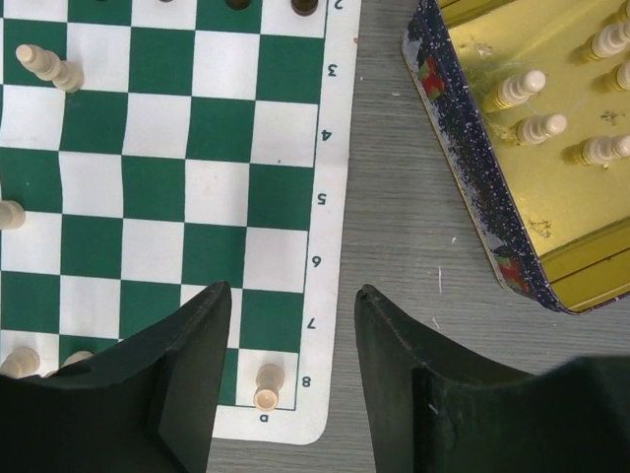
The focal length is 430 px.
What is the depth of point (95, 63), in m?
0.243
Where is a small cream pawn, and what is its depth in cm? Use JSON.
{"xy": [541, 127], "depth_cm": 21.8}
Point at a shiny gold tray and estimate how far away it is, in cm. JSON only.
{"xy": [620, 217], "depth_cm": 24.6}
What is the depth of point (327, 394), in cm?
26.0
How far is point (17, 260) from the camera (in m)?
0.255
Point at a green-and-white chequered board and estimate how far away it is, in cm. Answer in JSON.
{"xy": [171, 169], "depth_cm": 24.7}
